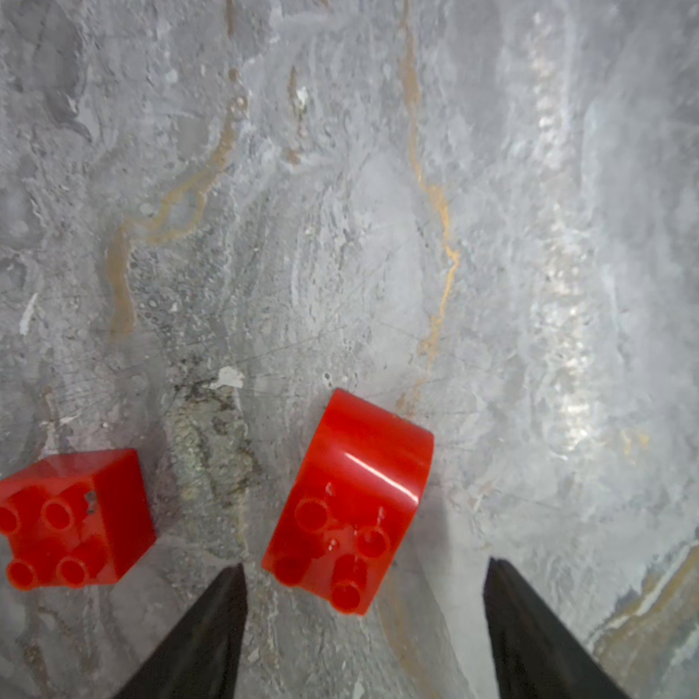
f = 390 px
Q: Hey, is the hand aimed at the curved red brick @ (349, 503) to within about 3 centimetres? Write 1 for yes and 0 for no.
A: 1
